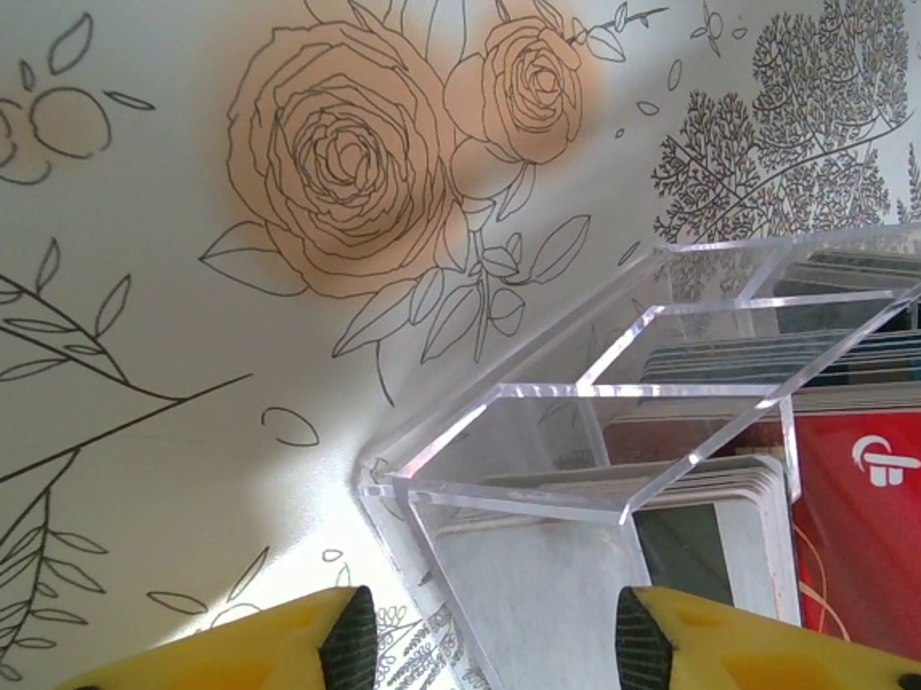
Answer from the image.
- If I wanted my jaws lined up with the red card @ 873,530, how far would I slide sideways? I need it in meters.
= right 0.066
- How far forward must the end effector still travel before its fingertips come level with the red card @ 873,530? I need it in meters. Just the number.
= 0.017
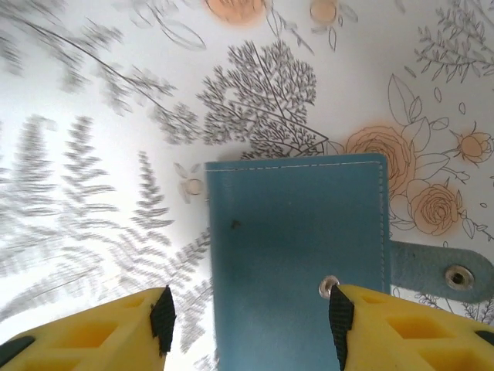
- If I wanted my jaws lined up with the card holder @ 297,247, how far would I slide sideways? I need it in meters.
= right 0.019
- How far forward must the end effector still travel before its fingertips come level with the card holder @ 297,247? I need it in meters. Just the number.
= 0.030
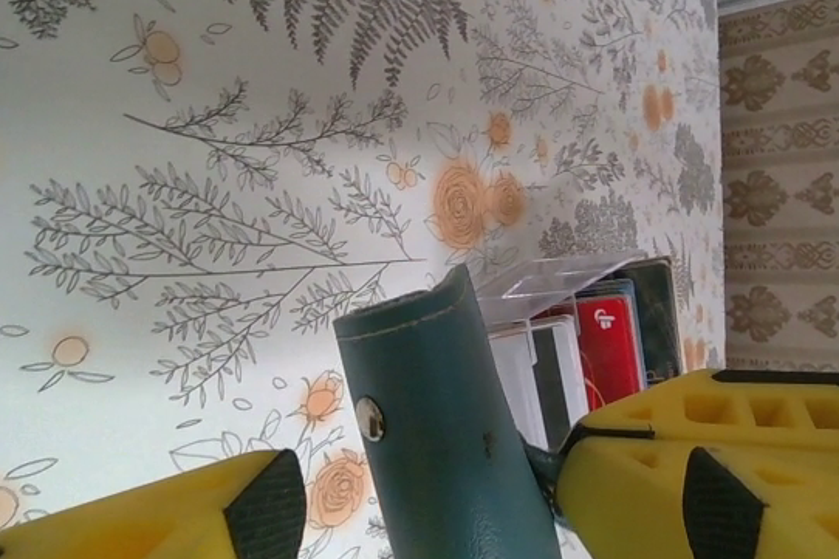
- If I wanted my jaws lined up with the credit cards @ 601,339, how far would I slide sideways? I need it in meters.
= right 0.057
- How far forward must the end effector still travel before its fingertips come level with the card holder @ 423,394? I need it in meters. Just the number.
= 0.015
